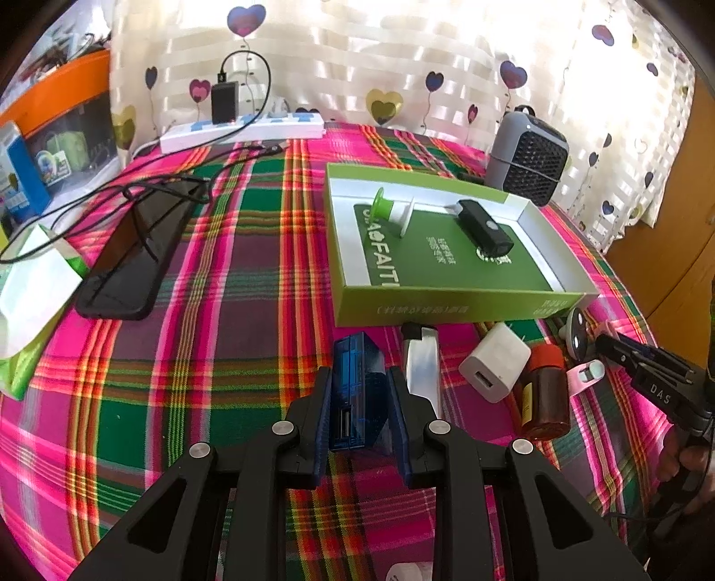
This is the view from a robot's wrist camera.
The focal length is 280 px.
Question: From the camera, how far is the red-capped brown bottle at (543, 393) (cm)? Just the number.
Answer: 12.1

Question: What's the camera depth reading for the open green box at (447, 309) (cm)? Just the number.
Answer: 15.8

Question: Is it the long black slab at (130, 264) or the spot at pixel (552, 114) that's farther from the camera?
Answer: spot at pixel (552, 114)

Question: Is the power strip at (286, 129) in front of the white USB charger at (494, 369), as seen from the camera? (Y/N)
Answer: N

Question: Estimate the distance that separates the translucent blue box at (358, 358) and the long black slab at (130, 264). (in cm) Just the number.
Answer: 18.0

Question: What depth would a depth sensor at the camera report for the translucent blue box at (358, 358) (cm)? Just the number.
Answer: 10.9

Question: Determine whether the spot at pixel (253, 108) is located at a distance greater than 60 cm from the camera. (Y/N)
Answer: N

